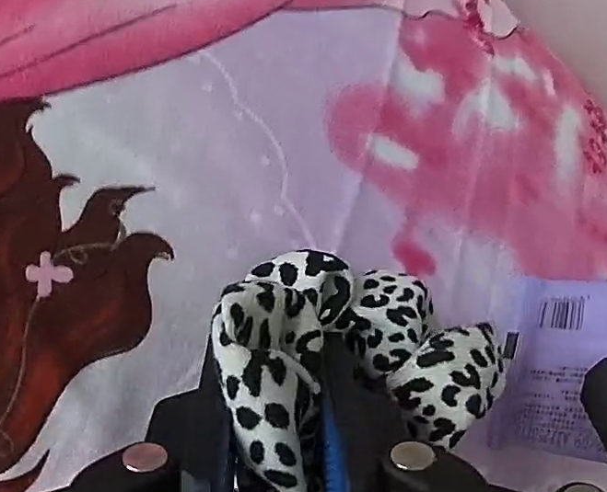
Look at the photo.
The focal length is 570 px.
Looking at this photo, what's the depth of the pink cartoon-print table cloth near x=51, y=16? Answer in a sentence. It's 13.4 cm away.
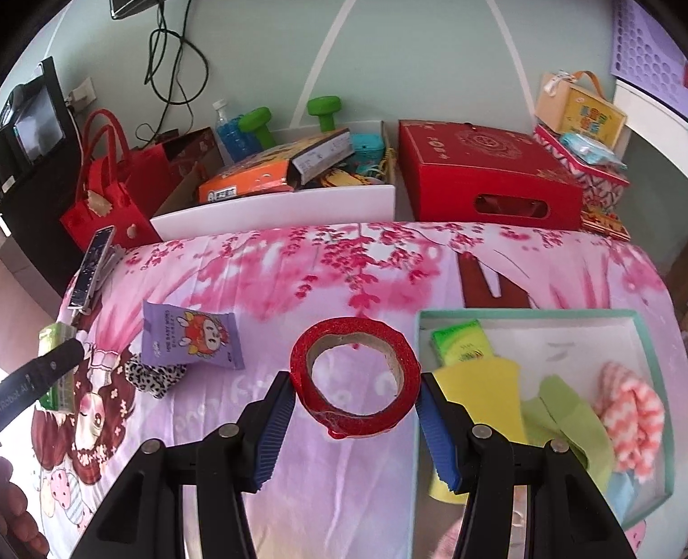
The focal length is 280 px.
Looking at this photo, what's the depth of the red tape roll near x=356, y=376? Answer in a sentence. It's 22.9 cm away.
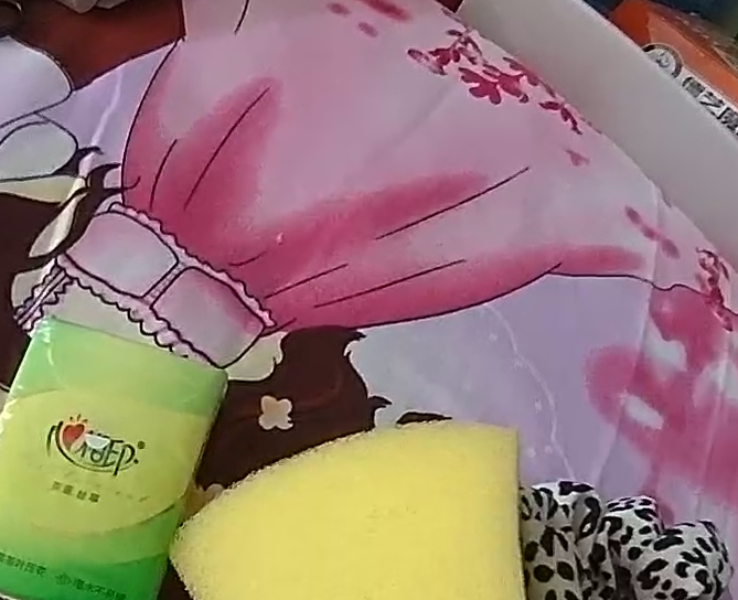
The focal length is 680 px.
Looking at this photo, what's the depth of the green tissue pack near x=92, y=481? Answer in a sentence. It's 12.9 cm away.
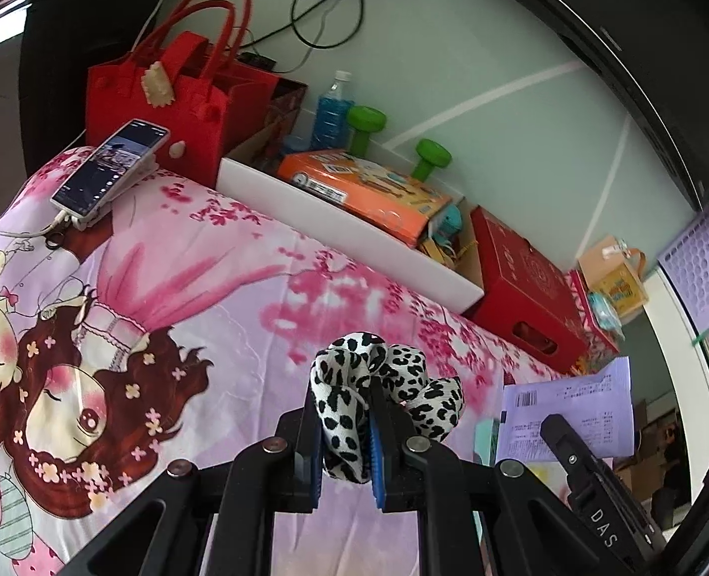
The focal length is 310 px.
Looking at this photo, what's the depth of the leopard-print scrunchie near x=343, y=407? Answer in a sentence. It's 8.7 cm away.
